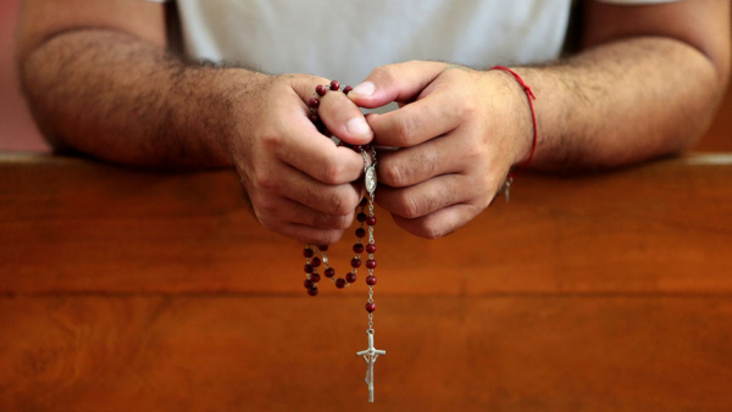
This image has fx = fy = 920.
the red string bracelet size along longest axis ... 7.0 cm
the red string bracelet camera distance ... 51.1 cm
